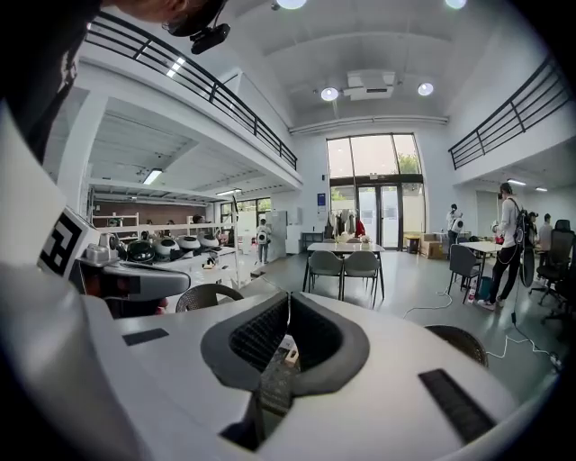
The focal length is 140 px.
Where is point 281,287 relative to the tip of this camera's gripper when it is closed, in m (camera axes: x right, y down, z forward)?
(-0.147, 1.058, 2.205)

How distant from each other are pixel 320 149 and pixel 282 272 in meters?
4.714

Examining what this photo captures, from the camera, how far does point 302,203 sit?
5148 millimetres

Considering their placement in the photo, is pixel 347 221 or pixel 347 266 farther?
pixel 347 221

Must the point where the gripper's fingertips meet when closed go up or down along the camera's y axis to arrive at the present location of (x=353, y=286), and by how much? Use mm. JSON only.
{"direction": "down", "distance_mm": 1032}

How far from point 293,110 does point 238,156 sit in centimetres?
440.7

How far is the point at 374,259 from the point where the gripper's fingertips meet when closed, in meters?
1.775

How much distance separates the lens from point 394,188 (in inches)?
160.31

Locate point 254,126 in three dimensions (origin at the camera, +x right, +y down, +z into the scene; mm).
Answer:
(-837, -2334, 2730)

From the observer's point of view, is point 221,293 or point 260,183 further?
point 260,183

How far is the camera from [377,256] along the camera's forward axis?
176.7cm

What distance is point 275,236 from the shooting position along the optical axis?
16.764 feet

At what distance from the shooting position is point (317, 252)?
1733mm

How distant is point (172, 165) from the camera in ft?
7.148

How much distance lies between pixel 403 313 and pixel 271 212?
4849 mm

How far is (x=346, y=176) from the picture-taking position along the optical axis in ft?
15.378

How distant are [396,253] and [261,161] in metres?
4.969

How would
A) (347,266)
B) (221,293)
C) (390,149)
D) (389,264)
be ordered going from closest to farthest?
(221,293) → (347,266) → (389,264) → (390,149)

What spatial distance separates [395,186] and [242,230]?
261.03 inches

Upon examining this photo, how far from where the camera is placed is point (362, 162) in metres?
4.452

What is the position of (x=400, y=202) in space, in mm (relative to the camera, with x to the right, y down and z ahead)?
(3911, -833, 3980)

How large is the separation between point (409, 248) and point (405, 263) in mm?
1243

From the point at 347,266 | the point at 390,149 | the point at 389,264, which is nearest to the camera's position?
the point at 347,266

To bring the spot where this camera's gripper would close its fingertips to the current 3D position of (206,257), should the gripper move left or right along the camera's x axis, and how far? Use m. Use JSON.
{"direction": "left", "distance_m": 1.156}

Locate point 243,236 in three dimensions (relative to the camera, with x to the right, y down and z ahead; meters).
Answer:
(-2.102, 0.479, 5.963)

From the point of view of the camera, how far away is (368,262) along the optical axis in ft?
4.964

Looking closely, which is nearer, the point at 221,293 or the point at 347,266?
the point at 221,293
